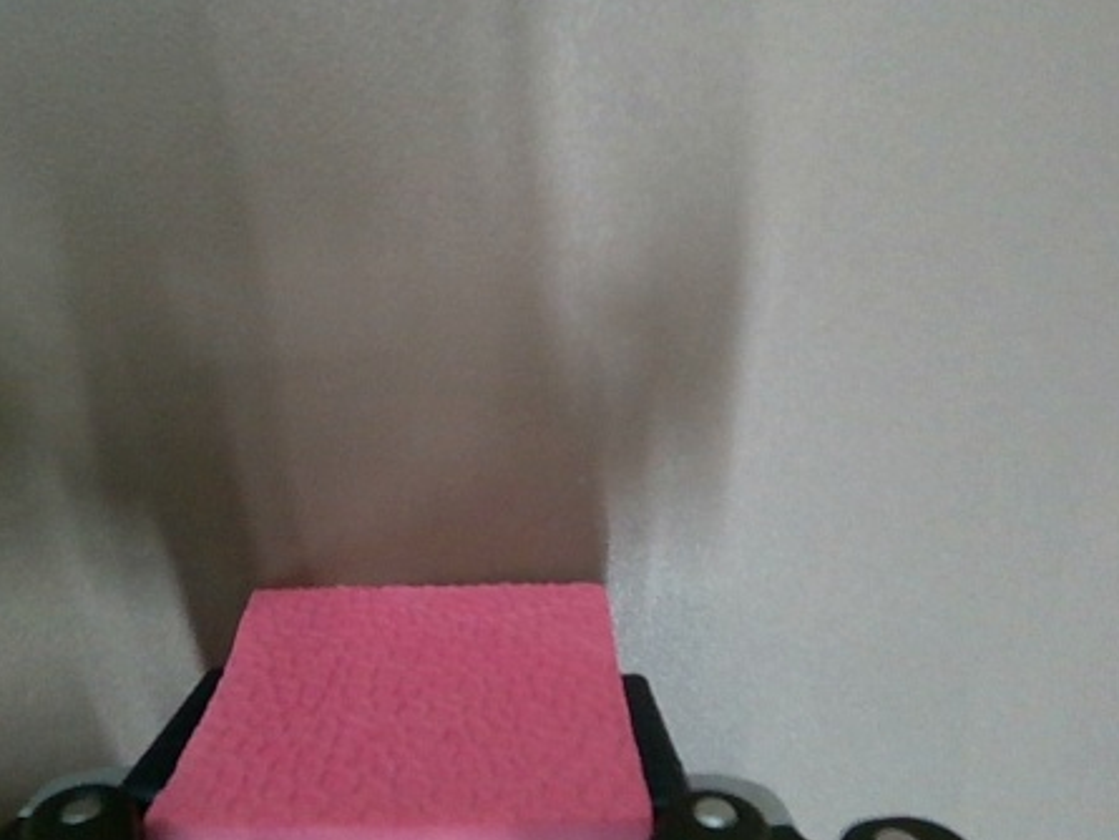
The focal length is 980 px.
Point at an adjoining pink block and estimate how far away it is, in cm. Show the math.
Pixel: (403, 795)
Endpoints: (172, 780), (642, 780)
Size in the image = 642 − 172 = 470 px
Real size ≈ 5.6 cm
Depth = focal length × real size ÷ size in the image = 980 × 5.6 ÷ 470 = 11.7 cm
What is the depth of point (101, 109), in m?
0.14
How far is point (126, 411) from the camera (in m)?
0.15
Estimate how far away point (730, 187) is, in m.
0.14
